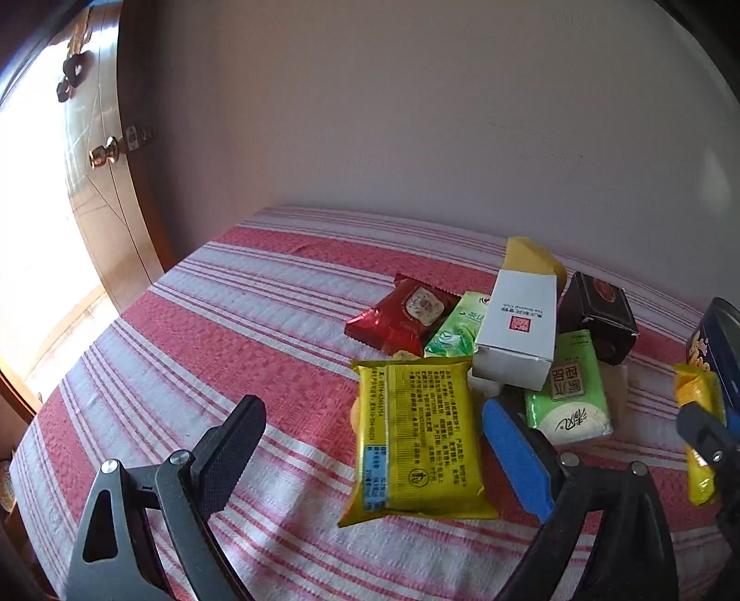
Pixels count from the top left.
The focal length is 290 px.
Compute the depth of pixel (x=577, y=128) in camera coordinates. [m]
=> 0.204 m
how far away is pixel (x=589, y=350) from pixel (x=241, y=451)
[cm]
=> 17.6 cm
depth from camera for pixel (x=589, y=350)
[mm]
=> 126 mm
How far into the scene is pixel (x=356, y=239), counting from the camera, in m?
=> 0.319 m
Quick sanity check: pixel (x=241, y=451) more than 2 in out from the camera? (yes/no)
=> yes
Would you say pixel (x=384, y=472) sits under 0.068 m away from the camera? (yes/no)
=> no
